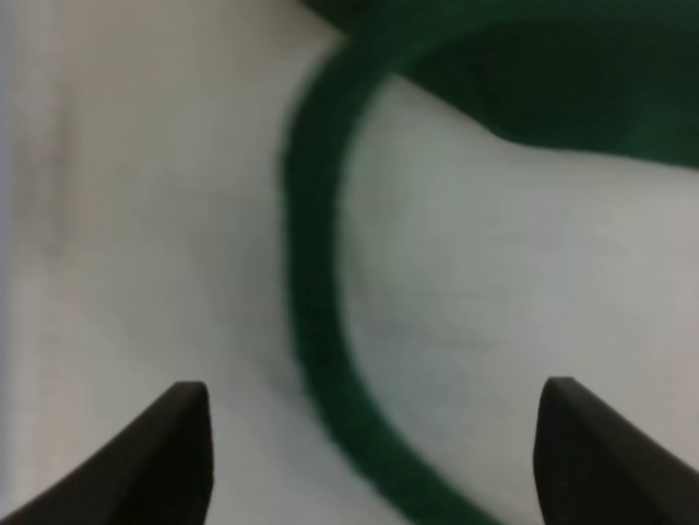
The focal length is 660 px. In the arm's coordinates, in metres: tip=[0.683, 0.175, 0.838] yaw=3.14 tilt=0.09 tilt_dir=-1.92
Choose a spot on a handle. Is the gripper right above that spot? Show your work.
Handle: pixel (318, 275)
Spot straight below the gripper: (354, 255)
Offset right in the picture: about -0.013 m
Offset up in the picture: about -0.007 m
Picture right, in the arm's axes = (cos(yaw), sin(yaw)) = (cos(3.14), sin(3.14)) = (-1.000, 0.002)
Picture up, in the arm's axes = (-sin(yaw), cos(yaw)) = (-0.002, -1.000)
Move = offset right * picture right + offset up * picture up = -0.013 * (-1.000, 0.002) + (-0.007) * (-0.002, -1.000) = (0.013, 0.007) m
Goal = tip + move = (0.683, 0.175) + (0.013, 0.007) = (0.696, 0.182) m
Length of the move = sqrt(0.013^2 + 0.007^2) = 0.015 m
Lined up (within 0.02 m)? 0.015 < 0.02, so yes
